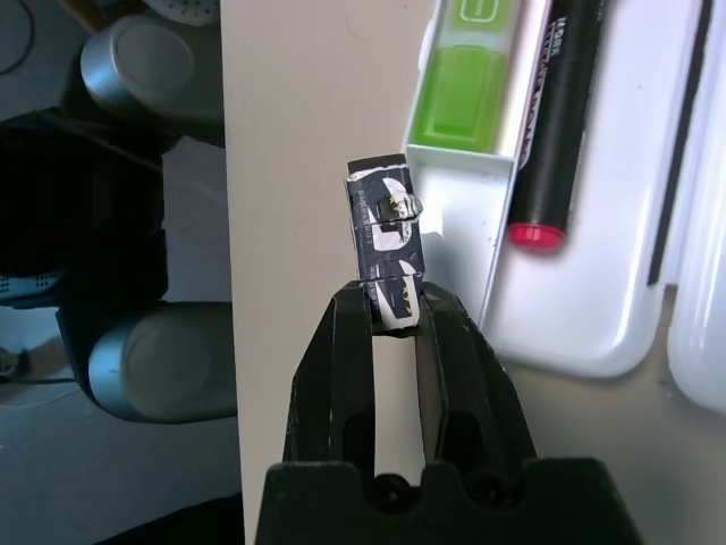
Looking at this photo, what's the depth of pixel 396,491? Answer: 6.3cm
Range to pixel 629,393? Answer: 13.9cm
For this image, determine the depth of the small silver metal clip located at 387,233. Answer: 11.1cm
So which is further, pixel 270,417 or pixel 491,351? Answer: pixel 270,417
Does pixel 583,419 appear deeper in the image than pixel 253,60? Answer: no
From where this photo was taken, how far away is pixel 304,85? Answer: 18.2cm
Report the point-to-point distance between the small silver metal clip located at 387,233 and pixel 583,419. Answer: 9.1cm
